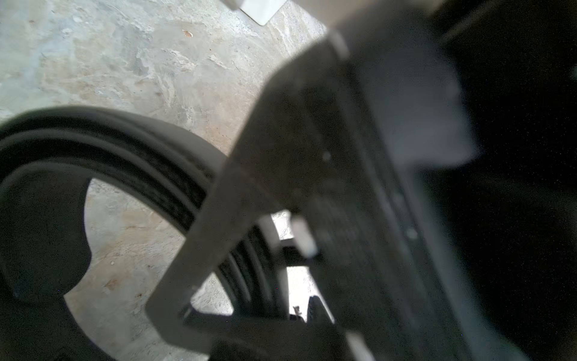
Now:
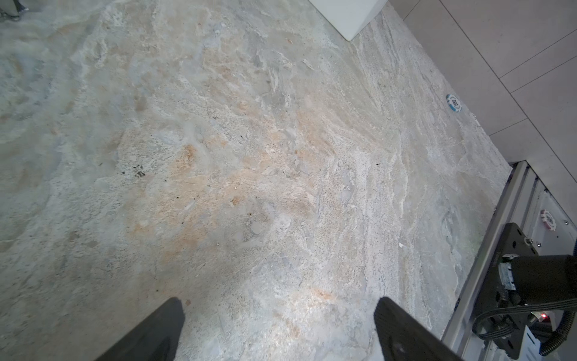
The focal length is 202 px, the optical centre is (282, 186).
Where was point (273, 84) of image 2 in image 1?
[167, 95]
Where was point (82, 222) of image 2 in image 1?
out of view
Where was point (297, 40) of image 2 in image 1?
[199, 31]
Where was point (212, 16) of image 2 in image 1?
[57, 8]
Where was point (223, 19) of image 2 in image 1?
[77, 11]
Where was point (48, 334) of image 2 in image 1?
out of view
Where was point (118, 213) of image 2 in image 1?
out of view
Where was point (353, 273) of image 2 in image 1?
hidden
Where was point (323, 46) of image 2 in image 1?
[237, 36]
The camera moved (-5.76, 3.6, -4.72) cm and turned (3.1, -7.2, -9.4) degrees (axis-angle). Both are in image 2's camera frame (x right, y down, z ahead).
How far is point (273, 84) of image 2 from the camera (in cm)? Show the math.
In image 1: (167, 95)
Lens distortion: small
Without the rotation = (167, 95) rotated by (-3.1, 7.2, 9.4) degrees = (215, 98)
Parallax in x = 215 − 273 = -58 px
Pixels from centre = 215 − 282 = -67 px
Depth = (focal length × move right − pixels from centre × move ahead) / parallax = (202 × (-5.76) − (-67) × (-4.72)) / (-58) = (-1163.52 − 316.24) / (-58) = -1479.76 / (-58) = 25.5 cm
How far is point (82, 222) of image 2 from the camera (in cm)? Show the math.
In image 1: out of view, so can't triangulate
Depth by eye ≈ 14.6 cm
